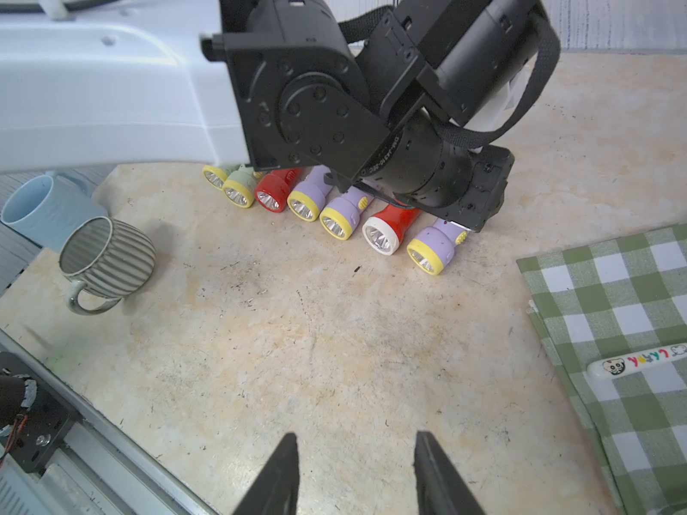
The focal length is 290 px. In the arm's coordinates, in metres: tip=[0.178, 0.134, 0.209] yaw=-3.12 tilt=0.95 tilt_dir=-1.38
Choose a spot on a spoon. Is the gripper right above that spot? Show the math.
Spoon: at (647, 358)
Where the gripper would land: (410, 434)
Error right in the picture ≈ 0.195 m
Error up in the picture ≈ 0.052 m
Picture right, in the arm's axes = (cos(yaw), sin(yaw)) = (cos(-3.12), sin(-3.12)) = (-1.000, -0.022)
Picture up, in the arm's axes = (-sin(yaw), cos(yaw)) = (0.022, -1.000)
Move = error right × picture right + error up × picture up = 0.195 × (-1.000, -0.022) + 0.052 × (0.022, -1.000) = (-0.194, -0.056) m
Goal = tip + move = (0.178, 0.134) + (-0.194, -0.056) = (-0.016, 0.078) m
Length of the move = √((-0.194)² + (-0.056)²) = 0.202 m
Lined up (within 0.02 m)? 0.202 ≥ 0.02, so no
